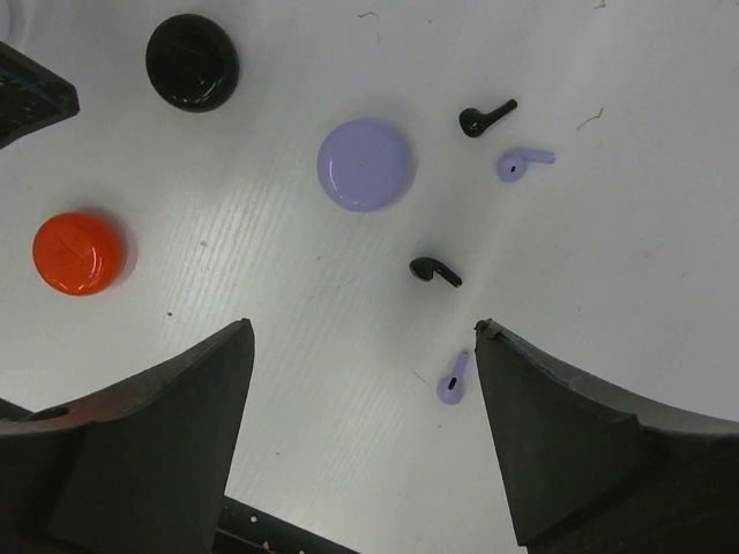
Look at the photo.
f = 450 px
distance to the surface at <437, 200> minus distance to the surface at <44, 82> = 3.7 in.
distance to the surface at <271, 518> minus distance to the surface at <514, 204> = 1.8 in.
the surface at <267, 420> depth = 11.3 in.
the surface at <271, 518> distance from the surface at <308, 453> = 2.3 in.
camera range to the surface at <154, 177> = 10.3 in.
distance camera to the surface at <308, 453> = 11.4 in.
the surface at <267, 420> / the surface at <437, 200> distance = 6.8 in.
